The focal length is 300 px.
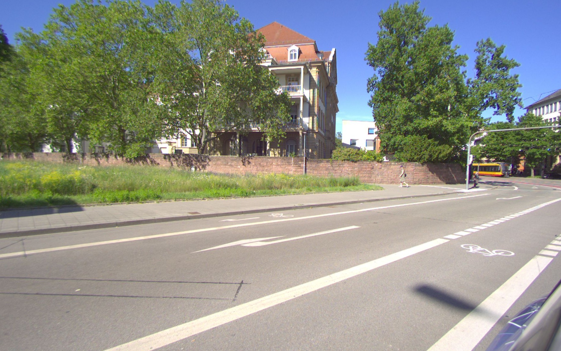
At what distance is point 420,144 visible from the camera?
31.9 meters

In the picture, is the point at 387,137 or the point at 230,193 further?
the point at 387,137

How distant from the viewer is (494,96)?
101ft

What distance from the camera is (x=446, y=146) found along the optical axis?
3138 cm

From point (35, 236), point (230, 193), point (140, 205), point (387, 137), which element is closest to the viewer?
point (35, 236)

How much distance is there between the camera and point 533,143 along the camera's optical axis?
71879 millimetres

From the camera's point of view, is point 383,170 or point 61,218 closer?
point 61,218

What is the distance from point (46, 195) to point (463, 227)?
42.4 feet

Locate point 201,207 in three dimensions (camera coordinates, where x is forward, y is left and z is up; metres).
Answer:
(10.70, 2.79, -1.08)

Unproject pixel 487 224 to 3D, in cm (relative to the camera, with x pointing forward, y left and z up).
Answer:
(909, -610, -139)

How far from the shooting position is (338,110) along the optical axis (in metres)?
78.4

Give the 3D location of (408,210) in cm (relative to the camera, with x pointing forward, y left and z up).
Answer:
(1219, -511, -132)

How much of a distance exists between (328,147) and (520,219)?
43.2m

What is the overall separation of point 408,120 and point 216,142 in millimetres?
26594

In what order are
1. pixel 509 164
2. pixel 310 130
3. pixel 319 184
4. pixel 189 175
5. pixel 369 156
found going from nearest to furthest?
pixel 189 175 < pixel 319 184 < pixel 369 156 < pixel 310 130 < pixel 509 164

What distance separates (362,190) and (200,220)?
43.6 ft

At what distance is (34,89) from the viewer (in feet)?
99.4

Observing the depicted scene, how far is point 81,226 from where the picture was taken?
743 centimetres

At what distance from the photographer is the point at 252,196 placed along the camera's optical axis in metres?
14.4

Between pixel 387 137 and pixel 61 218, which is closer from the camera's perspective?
pixel 61 218

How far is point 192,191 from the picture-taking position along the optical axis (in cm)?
1347

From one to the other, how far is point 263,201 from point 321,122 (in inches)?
1412

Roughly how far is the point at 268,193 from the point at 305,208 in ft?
10.6
